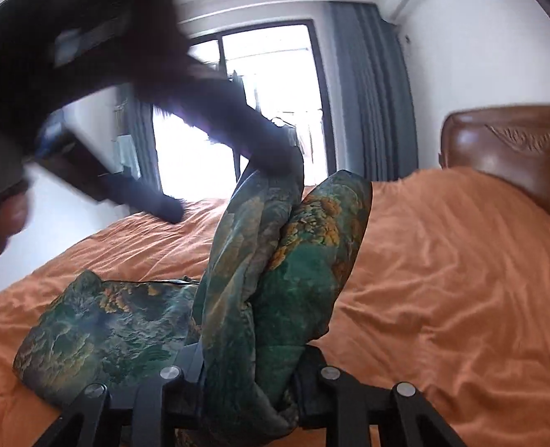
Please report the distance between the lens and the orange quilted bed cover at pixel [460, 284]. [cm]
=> 38.6 cm
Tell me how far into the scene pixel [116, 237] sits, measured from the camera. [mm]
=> 894 mm
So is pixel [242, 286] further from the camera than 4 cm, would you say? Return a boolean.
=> true
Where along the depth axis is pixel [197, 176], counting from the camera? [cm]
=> 287.9 cm
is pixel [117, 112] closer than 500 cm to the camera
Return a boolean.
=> true
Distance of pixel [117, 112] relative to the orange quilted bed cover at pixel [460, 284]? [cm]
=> 306.7 cm
